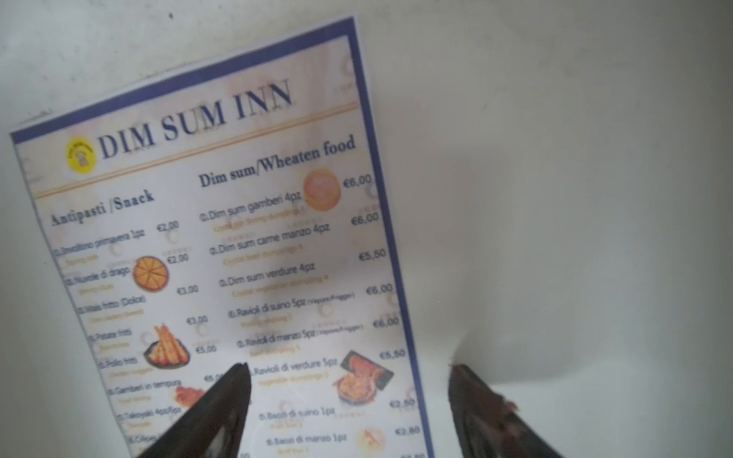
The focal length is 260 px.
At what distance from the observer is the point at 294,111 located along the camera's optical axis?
0.083m

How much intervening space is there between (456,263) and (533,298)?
0.027 metres

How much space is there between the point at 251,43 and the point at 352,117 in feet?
0.126

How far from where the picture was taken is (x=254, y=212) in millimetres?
91

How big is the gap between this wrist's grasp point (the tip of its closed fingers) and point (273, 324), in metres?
0.035

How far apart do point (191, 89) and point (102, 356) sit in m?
0.112

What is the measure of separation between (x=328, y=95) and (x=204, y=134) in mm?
45

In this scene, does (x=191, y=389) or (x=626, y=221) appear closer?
(x=626, y=221)

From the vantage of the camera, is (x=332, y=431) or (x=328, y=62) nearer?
(x=328, y=62)

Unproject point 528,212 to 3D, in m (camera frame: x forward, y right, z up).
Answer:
(0.080, 0.055, 0.005)

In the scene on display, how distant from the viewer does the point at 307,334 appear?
9.7 cm

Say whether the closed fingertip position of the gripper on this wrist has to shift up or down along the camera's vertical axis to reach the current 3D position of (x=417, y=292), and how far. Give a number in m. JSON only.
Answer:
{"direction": "up", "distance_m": 0.030}

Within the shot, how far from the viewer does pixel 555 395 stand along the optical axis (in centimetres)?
8.9

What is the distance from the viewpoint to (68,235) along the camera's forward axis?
10.2 centimetres

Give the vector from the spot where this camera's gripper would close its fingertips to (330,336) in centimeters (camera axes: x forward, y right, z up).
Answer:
(0.1, -0.9, 1.3)

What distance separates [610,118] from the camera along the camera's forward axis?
0.072 metres

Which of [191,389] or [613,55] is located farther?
[191,389]

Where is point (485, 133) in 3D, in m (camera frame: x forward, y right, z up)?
(0.077, 0.040, 0.027)

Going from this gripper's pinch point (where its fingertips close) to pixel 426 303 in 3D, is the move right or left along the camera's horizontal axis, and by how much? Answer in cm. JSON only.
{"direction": "right", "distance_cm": 2.5}

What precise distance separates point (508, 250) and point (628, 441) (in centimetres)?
7.7

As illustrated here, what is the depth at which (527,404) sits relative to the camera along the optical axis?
9.1cm

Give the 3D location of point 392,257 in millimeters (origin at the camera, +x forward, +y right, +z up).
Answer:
(88, 13, -9)

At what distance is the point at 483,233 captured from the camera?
0.270ft

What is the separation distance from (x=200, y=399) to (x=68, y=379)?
99 mm

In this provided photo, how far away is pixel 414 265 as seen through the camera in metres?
0.087
